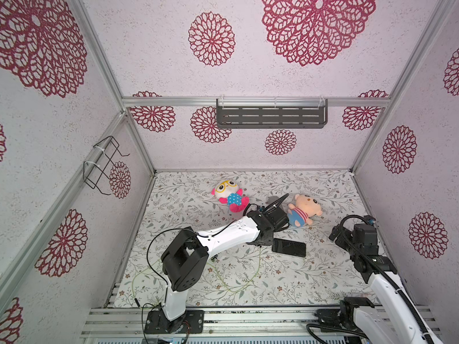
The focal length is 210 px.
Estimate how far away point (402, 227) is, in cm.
91.6
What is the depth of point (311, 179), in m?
1.197
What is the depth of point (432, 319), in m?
0.767
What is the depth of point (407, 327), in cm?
44.2
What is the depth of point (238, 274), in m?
0.863
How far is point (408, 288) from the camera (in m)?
0.879
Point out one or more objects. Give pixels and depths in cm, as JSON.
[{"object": "aluminium base rail", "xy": [237, 323], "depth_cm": 76.6}]
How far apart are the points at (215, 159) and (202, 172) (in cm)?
10.3
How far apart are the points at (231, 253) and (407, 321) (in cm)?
61.5
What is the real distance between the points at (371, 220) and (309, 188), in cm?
46.1
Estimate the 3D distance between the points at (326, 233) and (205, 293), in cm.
58.5
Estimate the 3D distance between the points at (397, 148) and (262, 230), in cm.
77.8
